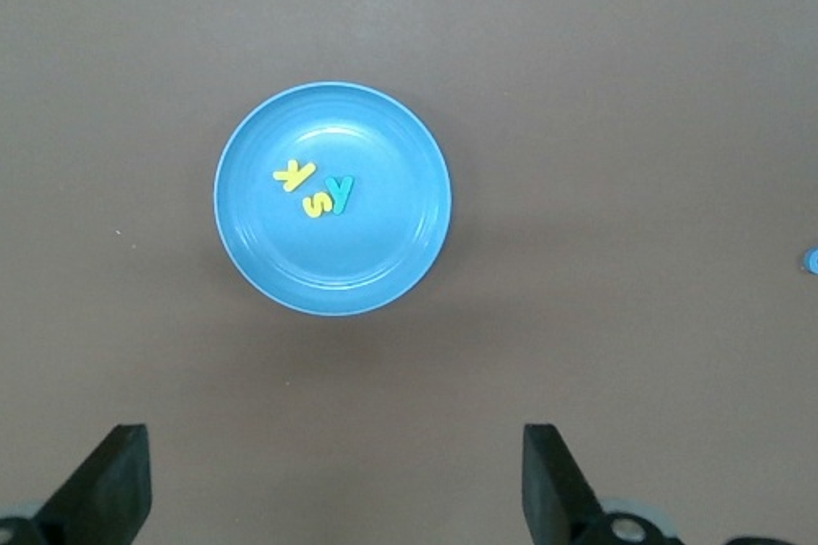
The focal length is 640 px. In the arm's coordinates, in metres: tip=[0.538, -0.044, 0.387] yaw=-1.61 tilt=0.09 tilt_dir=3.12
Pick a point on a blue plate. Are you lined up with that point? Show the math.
Blue plate: pixel (331, 190)
Spot straight below the gripper: (365, 190)
Offset right in the picture ~ -0.029 m
Offset up in the picture ~ 0.000 m
Picture right, in the arm's axes = (cos(yaw), sin(yaw)) = (cos(-1.61), sin(-1.61)) = (-0.039, -0.999)
Picture up, in the arm's axes = (-sin(yaw), cos(yaw)) = (0.999, -0.039)
Move = offset right * picture right + offset up * picture up = -0.029 * (-0.039, -0.999) + 0.000 * (0.999, -0.039) = (0.001, 0.029) m
Goal = tip + move = (0.538, -0.044) + (0.001, 0.029) = (0.539, -0.015) m
Distance to move = sqrt(0.001**2 + 0.029**2) = 0.029 m
Lined up (within 0.02 m)? 0.029 >= 0.02, so no
